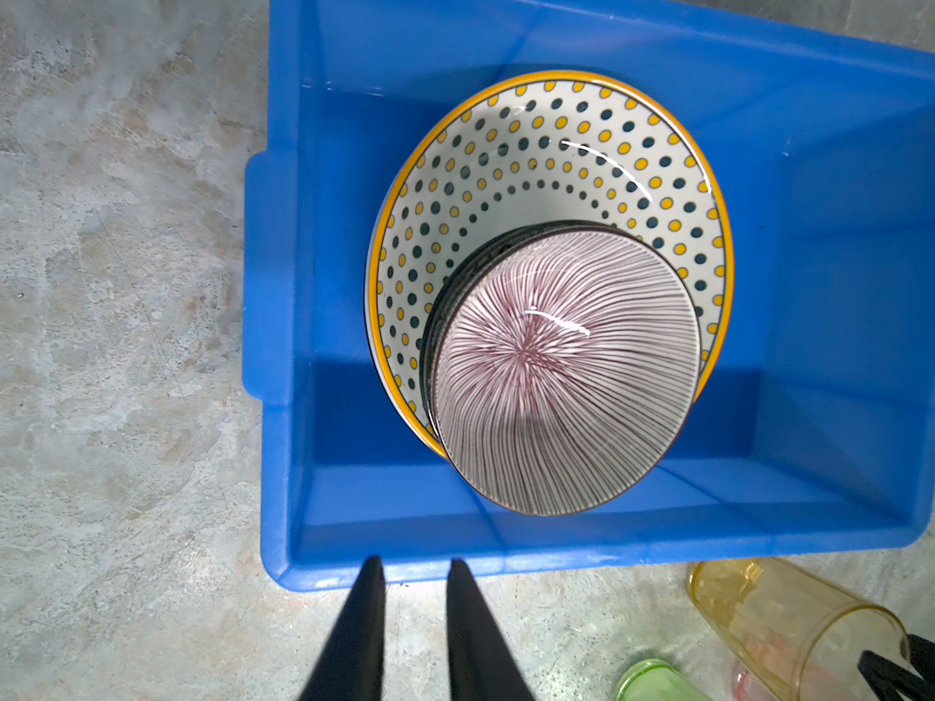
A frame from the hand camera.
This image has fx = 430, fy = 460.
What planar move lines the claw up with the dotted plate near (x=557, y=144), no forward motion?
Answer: right by 8.3cm and up by 7.0cm
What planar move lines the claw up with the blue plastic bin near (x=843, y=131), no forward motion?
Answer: right by 27.6cm and up by 7.5cm
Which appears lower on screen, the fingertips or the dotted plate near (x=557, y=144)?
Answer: the fingertips
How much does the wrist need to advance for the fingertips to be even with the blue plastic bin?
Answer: 22.9cm
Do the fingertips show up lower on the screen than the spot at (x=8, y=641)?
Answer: no
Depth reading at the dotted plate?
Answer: 23.5cm
